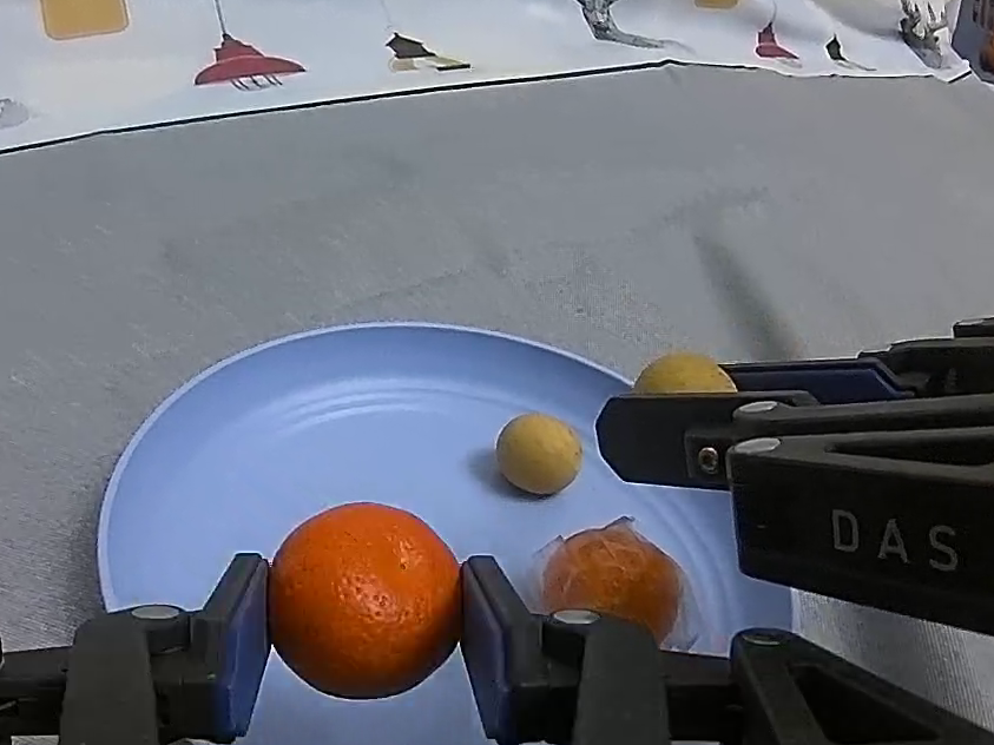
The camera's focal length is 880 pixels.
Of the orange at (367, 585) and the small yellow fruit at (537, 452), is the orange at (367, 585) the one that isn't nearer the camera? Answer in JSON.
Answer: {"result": "no"}
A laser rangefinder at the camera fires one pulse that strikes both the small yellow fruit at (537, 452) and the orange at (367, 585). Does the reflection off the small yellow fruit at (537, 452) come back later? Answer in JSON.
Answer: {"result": "yes"}
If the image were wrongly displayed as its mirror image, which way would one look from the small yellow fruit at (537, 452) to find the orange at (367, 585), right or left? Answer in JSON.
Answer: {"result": "right"}
